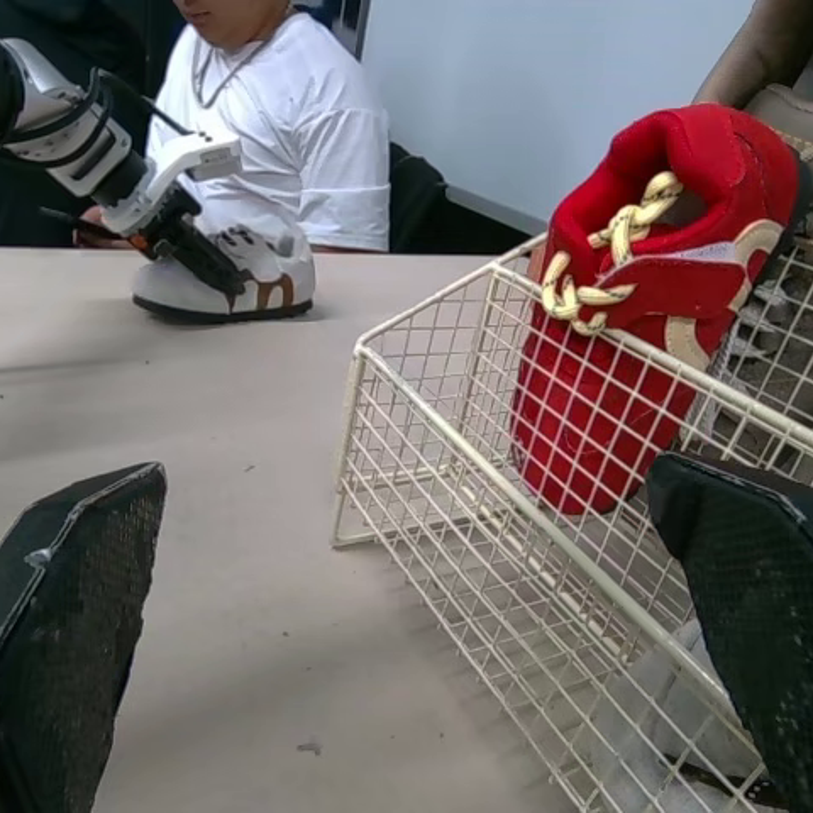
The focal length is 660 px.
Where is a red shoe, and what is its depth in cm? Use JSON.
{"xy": [598, 410], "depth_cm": 24.4}
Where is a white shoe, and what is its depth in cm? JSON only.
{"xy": [278, 270], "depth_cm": 55.0}
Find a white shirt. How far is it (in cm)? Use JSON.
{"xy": [305, 114], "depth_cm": 95.1}
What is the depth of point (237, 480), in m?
0.361
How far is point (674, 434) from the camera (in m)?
0.241
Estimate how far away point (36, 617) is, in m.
0.063
